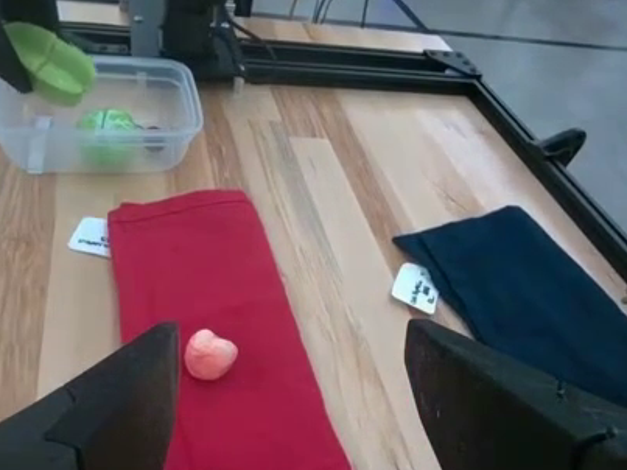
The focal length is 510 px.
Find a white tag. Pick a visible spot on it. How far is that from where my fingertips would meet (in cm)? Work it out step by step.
Where the fingertips would meet: at (294, 337), depth ~ 10.9 cm
White tag: at (416, 290), depth ~ 40.1 cm
Forward = object depth - fingertip depth = 40.1 - 10.9 = 29.2 cm
Right of the fingertips ~ 12.5 cm
Down from the fingertips ~ 1.2 cm
Distance = sqrt(forward**2 + right**2 + down**2) = sqrt(29.2**2 + 12.5**2 + 1.2**2) = 31.8 cm
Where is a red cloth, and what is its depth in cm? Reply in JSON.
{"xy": [193, 263], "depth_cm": 37.0}
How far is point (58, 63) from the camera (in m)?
0.379
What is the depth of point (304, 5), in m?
2.258
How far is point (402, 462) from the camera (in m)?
0.302
